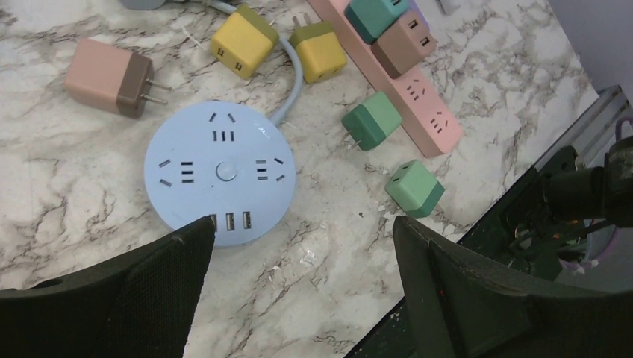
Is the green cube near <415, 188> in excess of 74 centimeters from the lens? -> no
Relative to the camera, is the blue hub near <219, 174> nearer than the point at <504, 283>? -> no
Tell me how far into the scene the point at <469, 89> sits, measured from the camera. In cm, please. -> 40.8
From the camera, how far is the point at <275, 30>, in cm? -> 27.6
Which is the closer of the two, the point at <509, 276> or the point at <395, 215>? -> point at <509, 276>
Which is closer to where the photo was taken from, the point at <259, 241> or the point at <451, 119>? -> point at <259, 241>
